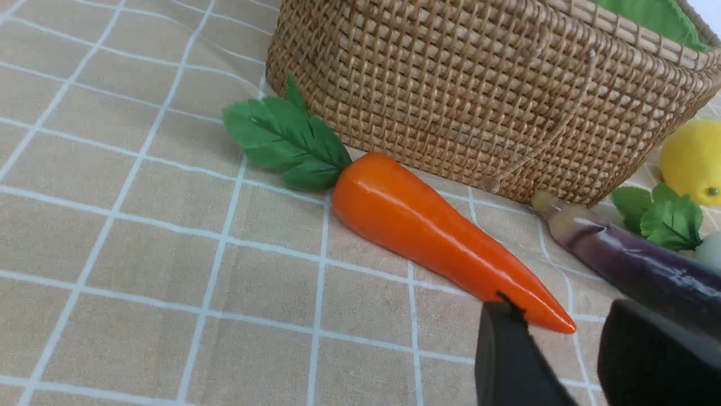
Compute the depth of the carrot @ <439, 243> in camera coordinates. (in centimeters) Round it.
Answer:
26 centimeters
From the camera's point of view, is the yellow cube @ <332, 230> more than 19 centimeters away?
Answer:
I don't see any yellow cube in this image.
